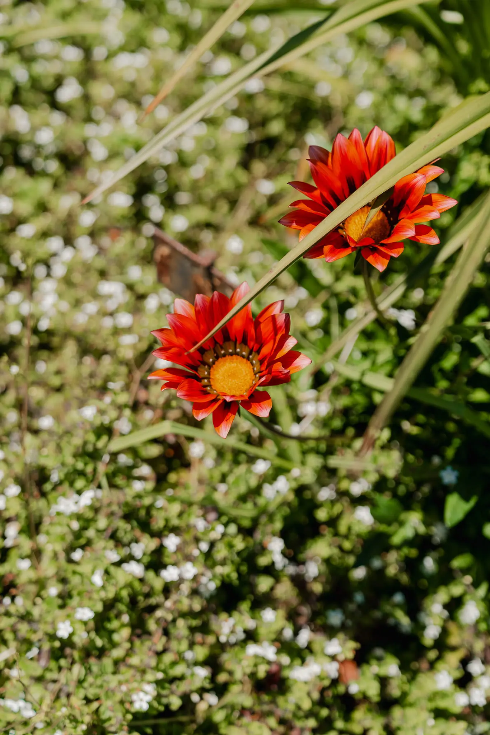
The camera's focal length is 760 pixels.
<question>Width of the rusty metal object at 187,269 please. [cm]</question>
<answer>2.9 cm</answer>
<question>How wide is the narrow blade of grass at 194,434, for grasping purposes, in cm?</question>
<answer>0.6 cm</answer>
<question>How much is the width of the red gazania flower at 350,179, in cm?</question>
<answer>6.6 cm</answer>
